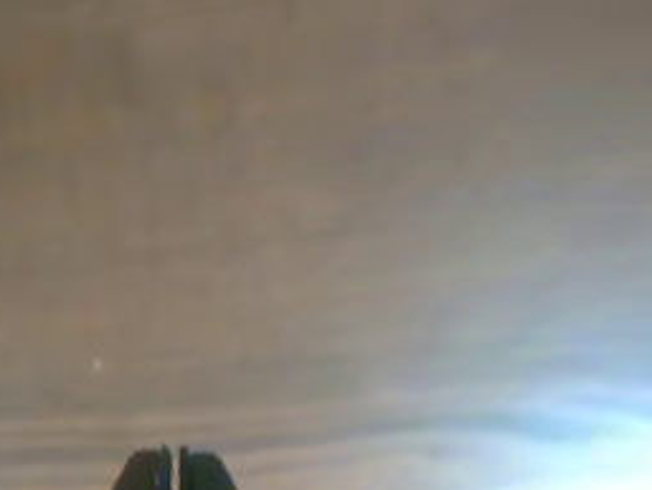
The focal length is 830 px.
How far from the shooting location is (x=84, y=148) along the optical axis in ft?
0.943

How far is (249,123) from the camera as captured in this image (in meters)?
0.290

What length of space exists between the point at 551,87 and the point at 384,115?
5.7 centimetres

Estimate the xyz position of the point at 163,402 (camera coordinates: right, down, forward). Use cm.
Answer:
(-6.1, 5.8, 30.5)

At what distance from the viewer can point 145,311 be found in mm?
299

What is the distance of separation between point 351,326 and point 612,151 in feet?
0.353

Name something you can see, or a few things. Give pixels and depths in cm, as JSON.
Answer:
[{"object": "wooden bench", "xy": [440, 118], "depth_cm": 29.4}]

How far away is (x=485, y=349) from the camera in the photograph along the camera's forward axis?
1.014ft

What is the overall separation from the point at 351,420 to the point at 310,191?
0.085 metres

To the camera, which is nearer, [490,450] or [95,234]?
[95,234]

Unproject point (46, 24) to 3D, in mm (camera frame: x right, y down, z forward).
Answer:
(-100, -79, 279)

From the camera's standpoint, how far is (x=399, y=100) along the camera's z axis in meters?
0.293

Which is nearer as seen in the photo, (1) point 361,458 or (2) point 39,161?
(2) point 39,161

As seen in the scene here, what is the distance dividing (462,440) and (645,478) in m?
0.064

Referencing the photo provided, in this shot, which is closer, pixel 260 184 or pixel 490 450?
pixel 260 184

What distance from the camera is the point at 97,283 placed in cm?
29.6

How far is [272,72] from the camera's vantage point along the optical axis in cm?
28.8

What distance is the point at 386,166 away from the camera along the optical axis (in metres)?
0.296
